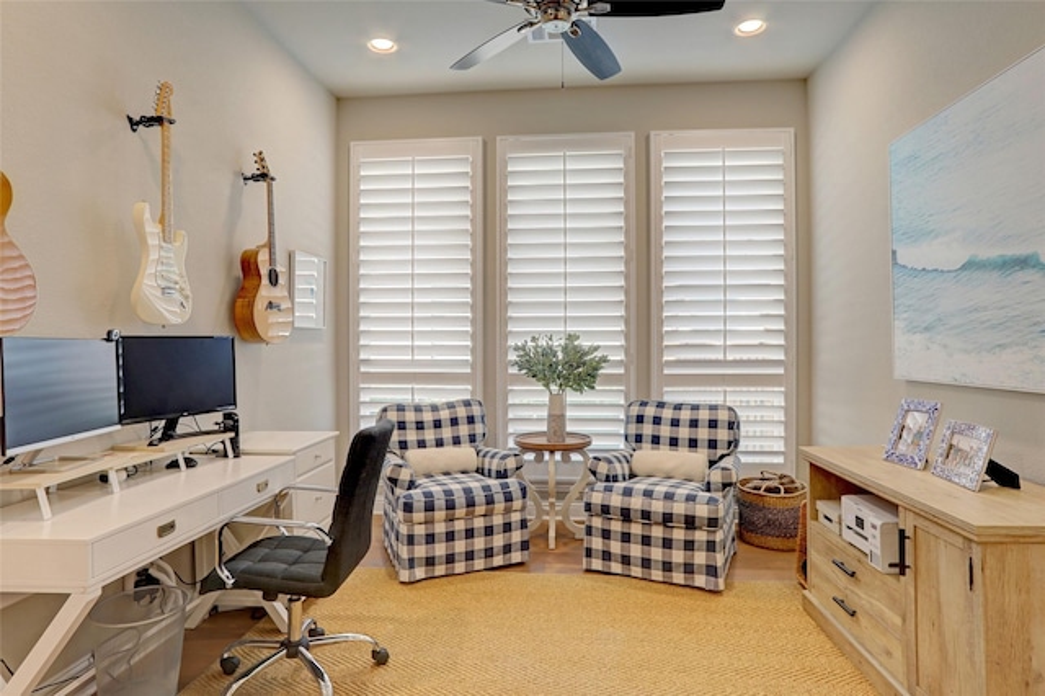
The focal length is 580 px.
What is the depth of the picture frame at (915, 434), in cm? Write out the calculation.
Endpoints: (920, 399), (903, 466)
True span ≈ 28.0 cm
Span in pixels = sqrt((920 - 903)^2 + (466 - 399)^2) = 69 px
Depth = focal length * true span / span in pixels = 580 * 28.0 / 69 = 235.4 cm
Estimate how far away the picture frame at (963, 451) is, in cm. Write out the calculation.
Endpoints: (973, 423), (955, 484)
True span ≈ 22.4 cm
Span in pixels = sqrt((973 - 955)^2 + (484 - 423)^2) = 64 px
Depth = focal length * true span / span in pixels = 580 * 22.4 / 64 = 203.0 cm
